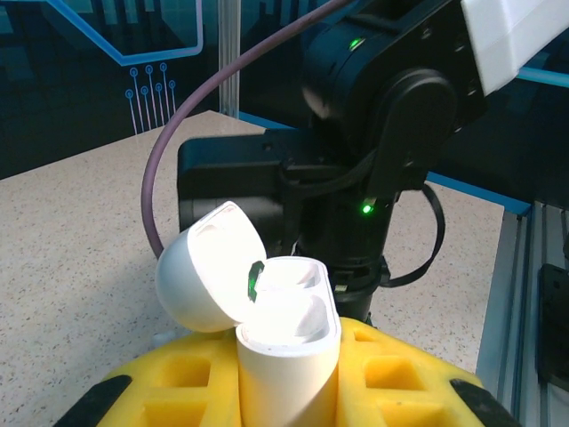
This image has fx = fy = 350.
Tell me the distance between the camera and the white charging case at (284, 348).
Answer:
About 6.3 cm.
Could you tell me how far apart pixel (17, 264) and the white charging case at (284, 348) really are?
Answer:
About 46.7 cm.
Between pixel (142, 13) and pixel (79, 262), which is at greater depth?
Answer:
Pixel (142, 13).
